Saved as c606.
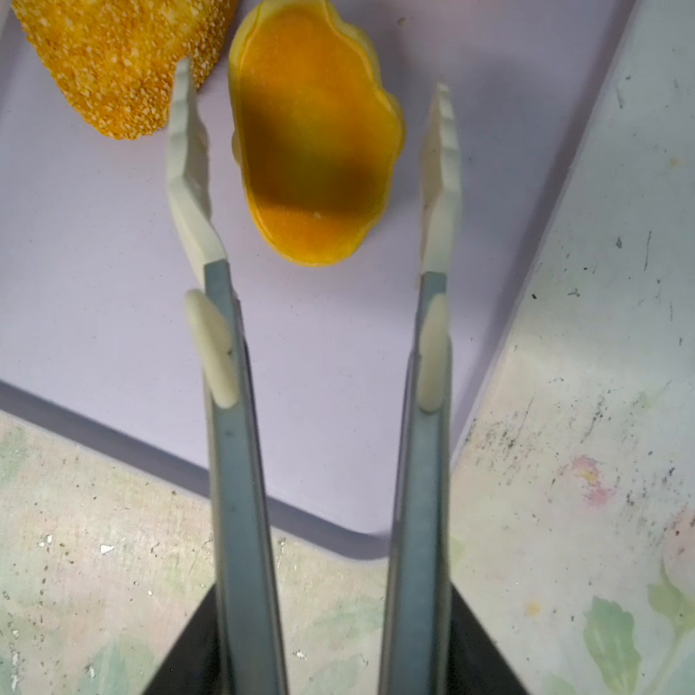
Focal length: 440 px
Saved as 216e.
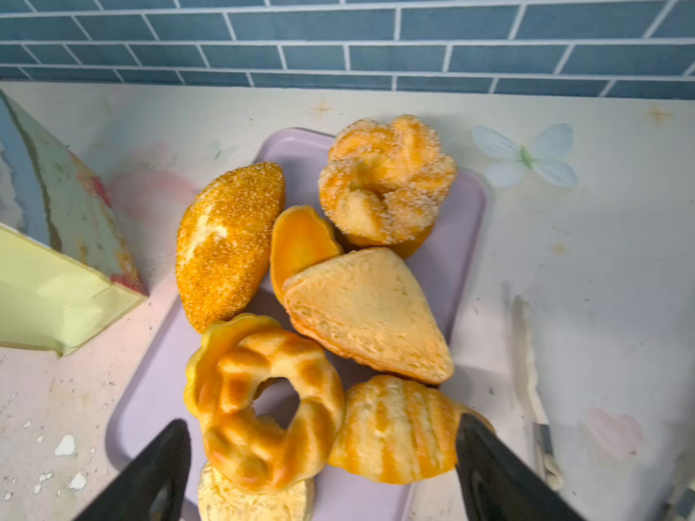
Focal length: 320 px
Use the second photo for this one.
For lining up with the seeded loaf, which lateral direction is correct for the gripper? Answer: Left
